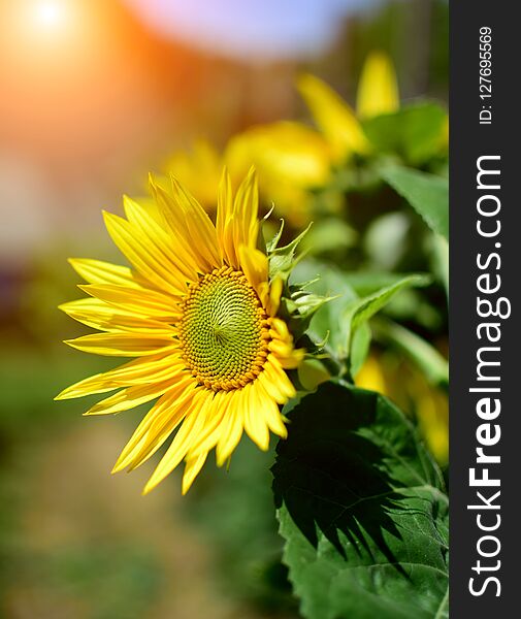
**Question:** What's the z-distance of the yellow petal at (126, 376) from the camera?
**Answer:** around 59.7 centimetres

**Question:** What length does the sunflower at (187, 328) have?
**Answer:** around 16.0 centimetres

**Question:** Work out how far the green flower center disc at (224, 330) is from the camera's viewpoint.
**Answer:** around 60.2 centimetres

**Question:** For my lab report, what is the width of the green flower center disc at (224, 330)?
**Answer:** around 6.3 centimetres

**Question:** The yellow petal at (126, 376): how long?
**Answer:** around 6.7 centimetres

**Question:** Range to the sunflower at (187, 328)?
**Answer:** around 61.6 centimetres

